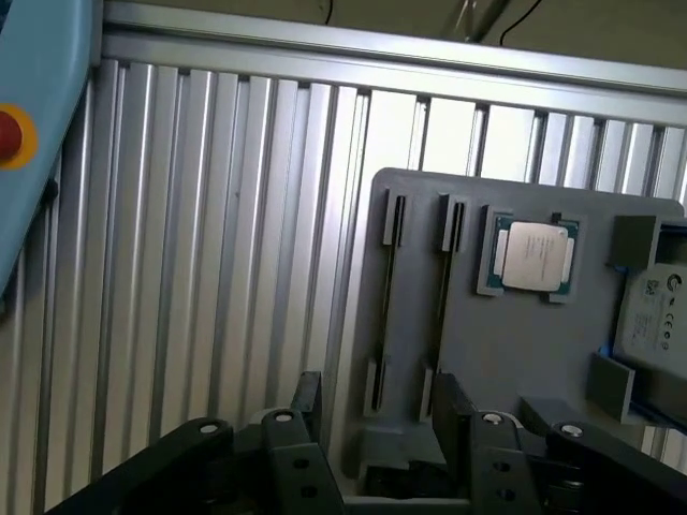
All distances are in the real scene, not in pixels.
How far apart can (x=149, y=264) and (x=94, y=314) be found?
5.3 centimetres

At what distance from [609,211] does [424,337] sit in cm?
14.7

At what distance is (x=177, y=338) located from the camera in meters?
0.291

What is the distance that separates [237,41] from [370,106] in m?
0.098

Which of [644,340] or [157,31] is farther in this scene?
[157,31]

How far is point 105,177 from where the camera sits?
284mm

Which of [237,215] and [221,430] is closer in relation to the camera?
[221,430]

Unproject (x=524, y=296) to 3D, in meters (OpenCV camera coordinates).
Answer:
(0.121, 0.023, 0.281)

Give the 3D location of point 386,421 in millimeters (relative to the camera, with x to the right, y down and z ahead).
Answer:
(30, 109, 289)

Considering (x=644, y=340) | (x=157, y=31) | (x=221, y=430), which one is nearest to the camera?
(x=221, y=430)

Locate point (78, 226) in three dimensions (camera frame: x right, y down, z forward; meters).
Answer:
(-0.181, -0.024, 0.287)

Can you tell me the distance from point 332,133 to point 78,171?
0.174 m

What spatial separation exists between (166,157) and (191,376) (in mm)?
151

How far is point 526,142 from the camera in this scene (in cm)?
28.0

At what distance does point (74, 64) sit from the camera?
0.774ft

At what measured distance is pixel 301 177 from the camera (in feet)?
0.937

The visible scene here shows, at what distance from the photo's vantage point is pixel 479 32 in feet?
2.170

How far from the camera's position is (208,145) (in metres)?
0.283

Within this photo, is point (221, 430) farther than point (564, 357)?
No

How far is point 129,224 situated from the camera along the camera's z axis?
11.27 inches

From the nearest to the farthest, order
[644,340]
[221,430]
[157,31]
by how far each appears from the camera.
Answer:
[221,430] < [644,340] < [157,31]

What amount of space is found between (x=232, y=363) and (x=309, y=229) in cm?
10.7

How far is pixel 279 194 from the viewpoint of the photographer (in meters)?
0.284
